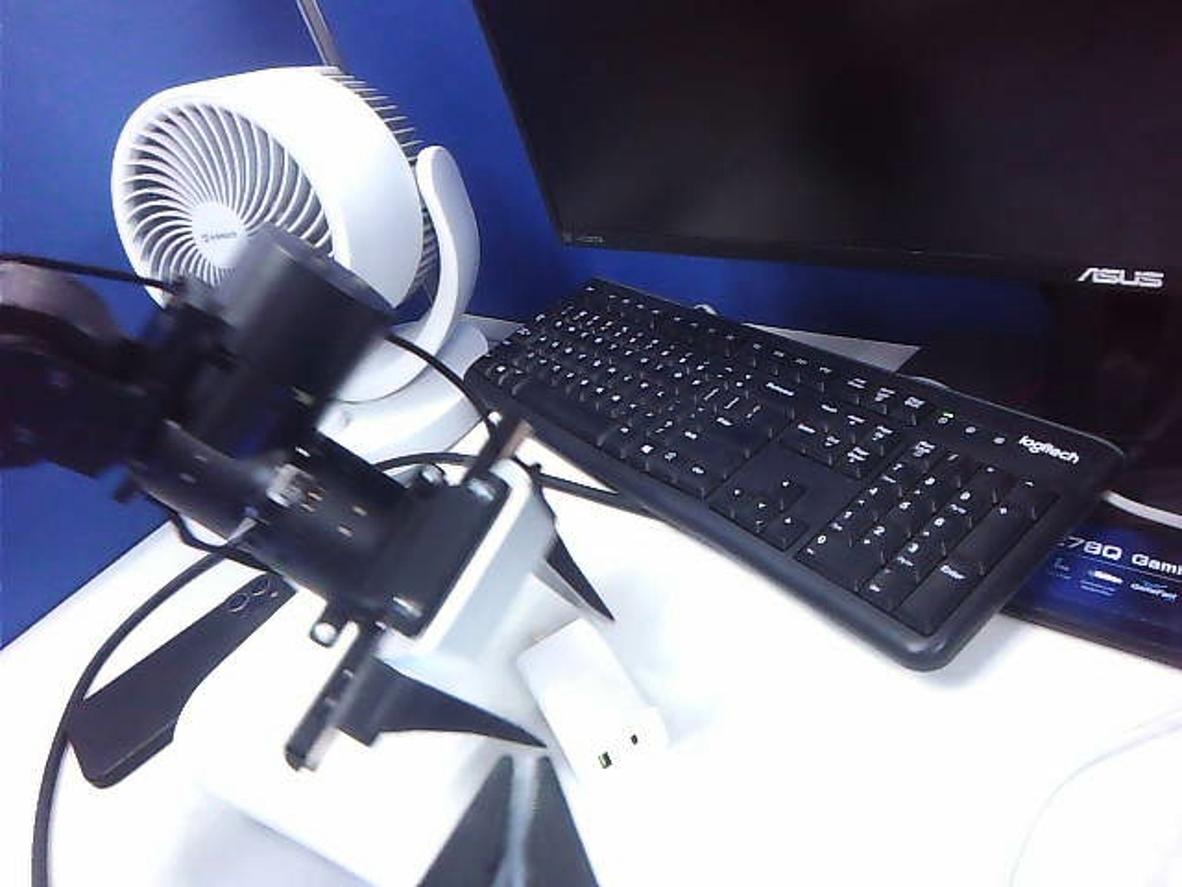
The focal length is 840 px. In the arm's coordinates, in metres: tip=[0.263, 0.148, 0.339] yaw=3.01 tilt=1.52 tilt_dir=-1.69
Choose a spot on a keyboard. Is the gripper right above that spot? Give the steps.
Keyboard: at (900, 499)
Spot straight below the gripper: below the image
Offset right in the image: about 0.103 m
Offset up in the image: about 0.278 m
Image right, in the arm's axes = (cos(yaw), sin(yaw)) = (cos(3.01), sin(3.01)) = (-0.991, 0.131)
Image up, in the arm's axes = (-sin(yaw), cos(yaw)) = (-0.131, -0.991)
Move = offset right * image right + offset up * image up = 0.103 * (-0.991, 0.131) + 0.278 * (-0.131, -0.991) = (-0.138, -0.262) m
New position = tip + move = (0.263, 0.148) + (-0.138, -0.262) = (0.125, -0.114) m
Length of the move = sqrt((-0.138)^2 + (-0.262)^2) = 0.296 m
Lined up (within 0.02 m)? 0.296 >= 0.02, so no
